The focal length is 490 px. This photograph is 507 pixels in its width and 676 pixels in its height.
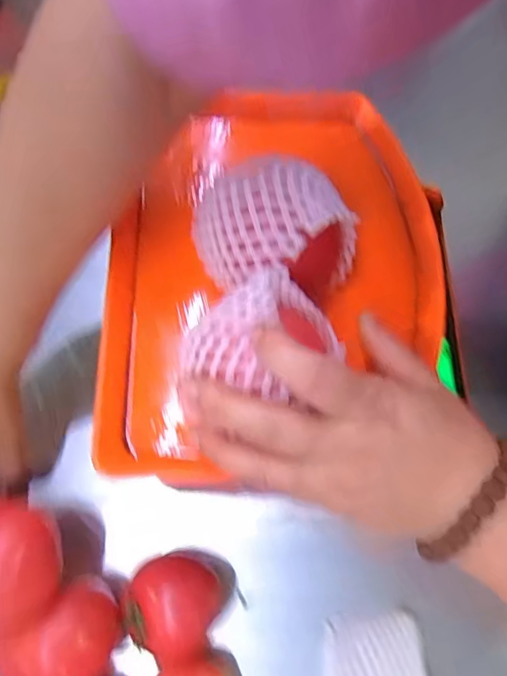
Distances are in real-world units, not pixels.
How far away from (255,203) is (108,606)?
0.976ft

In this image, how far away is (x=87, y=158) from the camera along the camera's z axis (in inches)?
10.56

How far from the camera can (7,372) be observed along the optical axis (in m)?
0.320

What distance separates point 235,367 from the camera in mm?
236

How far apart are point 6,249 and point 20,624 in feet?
0.762

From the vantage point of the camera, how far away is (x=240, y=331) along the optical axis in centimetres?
24.5

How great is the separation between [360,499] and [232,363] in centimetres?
8.9

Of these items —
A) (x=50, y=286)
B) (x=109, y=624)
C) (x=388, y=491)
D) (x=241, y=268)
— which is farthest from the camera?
(x=109, y=624)

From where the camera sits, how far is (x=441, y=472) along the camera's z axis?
0.220m

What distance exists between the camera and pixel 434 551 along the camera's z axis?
236 mm

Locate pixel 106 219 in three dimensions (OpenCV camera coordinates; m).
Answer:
(-0.088, -0.071, 0.303)

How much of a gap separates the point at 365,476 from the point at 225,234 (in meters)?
0.150

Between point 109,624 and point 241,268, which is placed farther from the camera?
point 109,624

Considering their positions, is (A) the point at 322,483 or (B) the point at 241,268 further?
(B) the point at 241,268

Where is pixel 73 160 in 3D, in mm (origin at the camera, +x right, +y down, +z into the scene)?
(-95, -93, 266)

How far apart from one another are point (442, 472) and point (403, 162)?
232 millimetres

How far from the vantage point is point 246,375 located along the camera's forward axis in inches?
9.27

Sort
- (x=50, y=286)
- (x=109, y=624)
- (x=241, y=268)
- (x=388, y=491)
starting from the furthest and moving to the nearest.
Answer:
(x=109, y=624), (x=50, y=286), (x=241, y=268), (x=388, y=491)

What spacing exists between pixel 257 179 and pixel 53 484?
34.5cm

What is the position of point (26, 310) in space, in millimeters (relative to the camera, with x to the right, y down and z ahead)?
(-139, -16, 307)

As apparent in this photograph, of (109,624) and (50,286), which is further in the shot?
(109,624)

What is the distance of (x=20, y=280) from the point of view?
11.63 inches

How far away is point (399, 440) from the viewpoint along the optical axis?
220 millimetres
